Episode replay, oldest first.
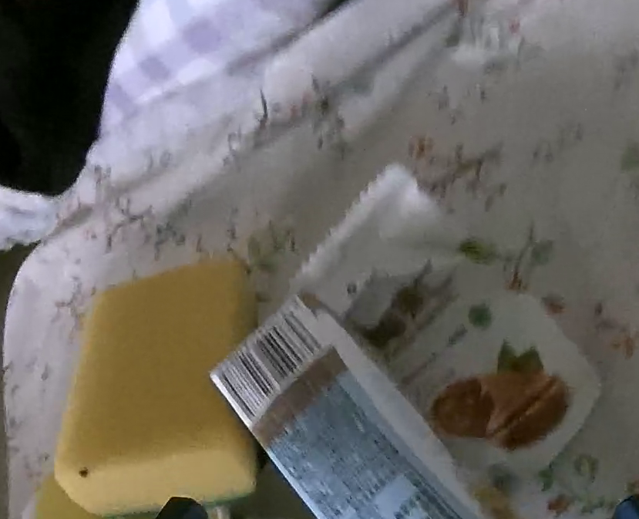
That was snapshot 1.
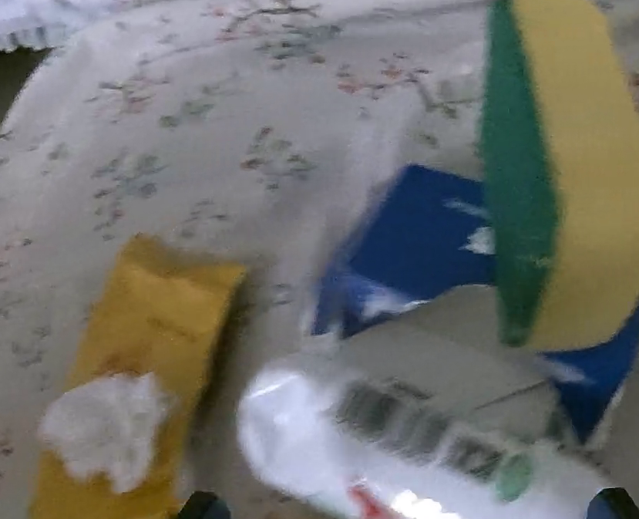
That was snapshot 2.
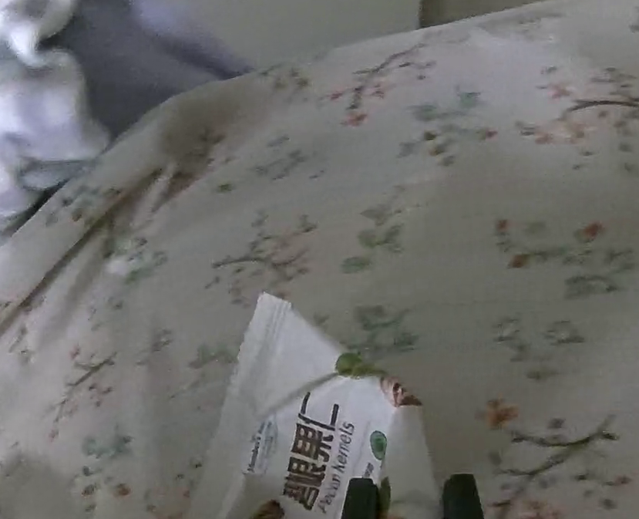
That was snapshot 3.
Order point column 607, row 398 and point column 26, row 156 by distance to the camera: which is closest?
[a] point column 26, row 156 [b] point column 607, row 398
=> b
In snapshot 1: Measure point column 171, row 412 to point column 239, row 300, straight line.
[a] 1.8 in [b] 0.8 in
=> a
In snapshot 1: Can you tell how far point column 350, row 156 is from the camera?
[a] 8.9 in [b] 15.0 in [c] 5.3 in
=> a
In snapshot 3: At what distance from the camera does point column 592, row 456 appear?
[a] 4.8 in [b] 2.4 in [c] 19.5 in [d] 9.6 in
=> a
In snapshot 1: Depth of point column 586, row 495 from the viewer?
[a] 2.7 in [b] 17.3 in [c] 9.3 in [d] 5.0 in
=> d
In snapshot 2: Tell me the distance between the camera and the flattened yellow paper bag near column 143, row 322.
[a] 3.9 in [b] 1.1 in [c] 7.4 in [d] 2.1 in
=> c
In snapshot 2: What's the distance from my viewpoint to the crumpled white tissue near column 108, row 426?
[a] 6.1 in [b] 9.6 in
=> a
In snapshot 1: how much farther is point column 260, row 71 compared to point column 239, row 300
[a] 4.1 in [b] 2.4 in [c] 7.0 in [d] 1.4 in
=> b
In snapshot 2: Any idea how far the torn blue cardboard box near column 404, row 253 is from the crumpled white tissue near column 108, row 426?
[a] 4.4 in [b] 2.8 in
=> a
